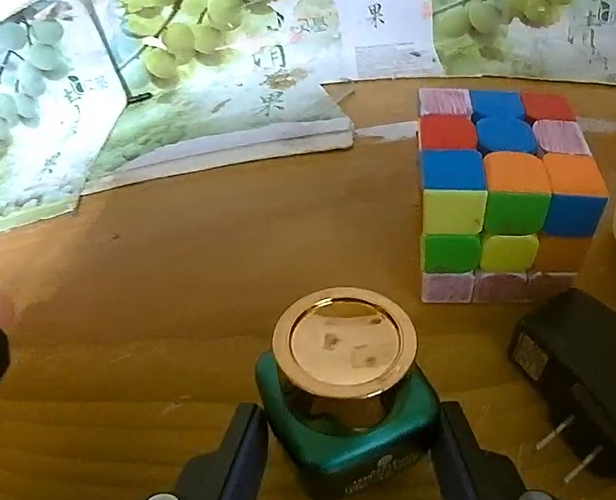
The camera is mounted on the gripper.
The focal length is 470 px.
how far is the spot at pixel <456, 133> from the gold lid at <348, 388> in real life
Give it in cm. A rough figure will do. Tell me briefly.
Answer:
Around 9 cm.
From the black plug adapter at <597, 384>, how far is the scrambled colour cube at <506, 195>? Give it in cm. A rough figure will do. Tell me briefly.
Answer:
6 cm or so.
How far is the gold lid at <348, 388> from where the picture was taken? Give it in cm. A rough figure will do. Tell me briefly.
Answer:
That's 9 cm.
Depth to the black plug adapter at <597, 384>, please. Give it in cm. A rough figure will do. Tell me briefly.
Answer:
I'd estimate 11 cm.
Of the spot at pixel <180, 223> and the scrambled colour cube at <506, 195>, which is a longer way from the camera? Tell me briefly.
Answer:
Looks like the spot at pixel <180, 223>.
